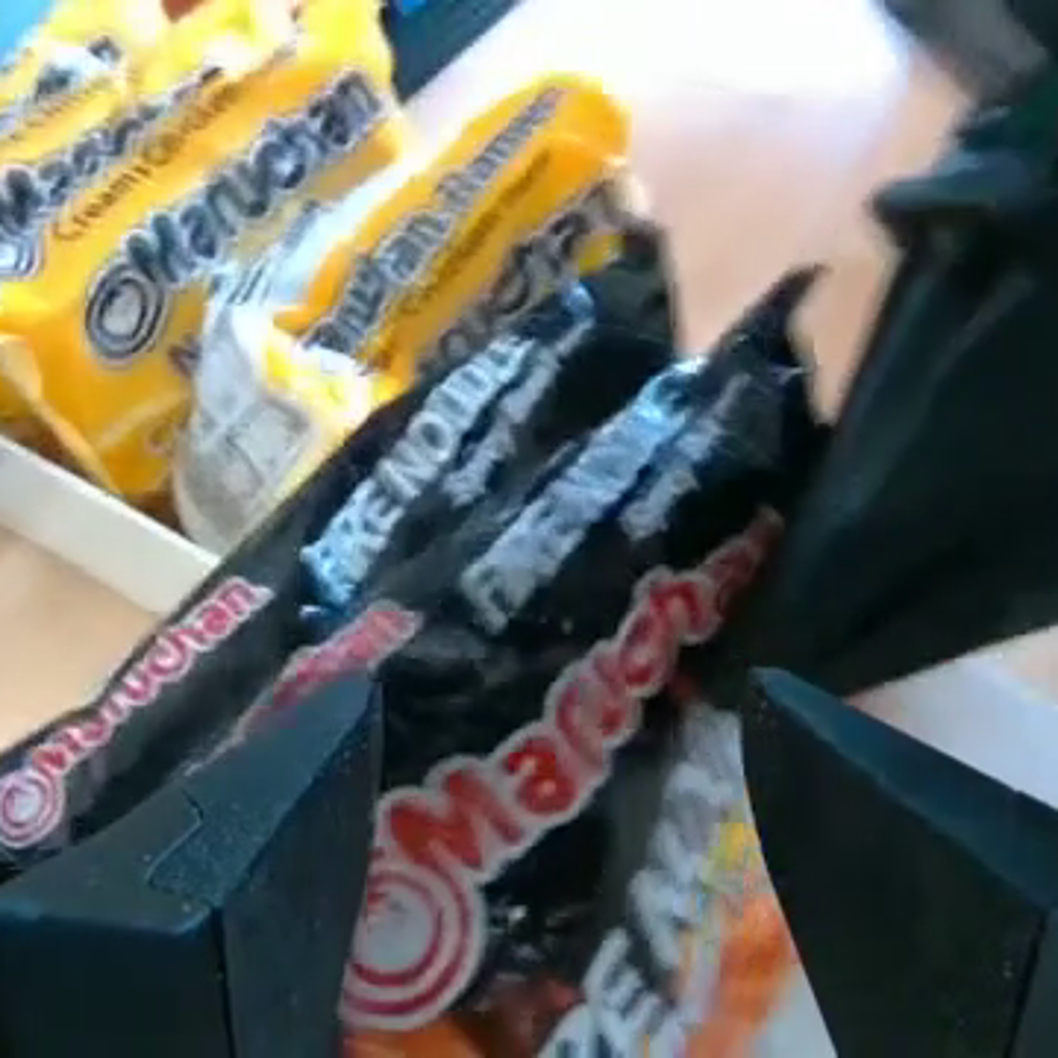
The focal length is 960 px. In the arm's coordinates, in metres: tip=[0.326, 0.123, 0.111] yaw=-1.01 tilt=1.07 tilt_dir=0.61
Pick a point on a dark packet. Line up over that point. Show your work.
Dark packet: pixel (521, 589)
Spot straight below the gripper: (562, 769)
Error right in the image ≈ -0.004 m
Error up in the image ≈ 0.018 m
Image right, in the arm's axes = (cos(yaw), sin(yaw)) = (cos(-1.01), sin(-1.01)) = (0.532, -0.847)
Image up, in the arm's axes = (-sin(yaw), cos(yaw)) = (0.847, 0.532)
Move = error right × image right + error up × image up = -0.004 × (0.532, -0.847) + 0.018 × (0.847, 0.532) = (0.013, 0.013) m
Goal = tip + move = (0.326, 0.123) + (0.013, 0.013) = (0.339, 0.136) m
Distance to move = √(0.013² + 0.013²) = 0.018 m
Lined up already (within 0.02 m)? 0.018 < 0.02, so yes
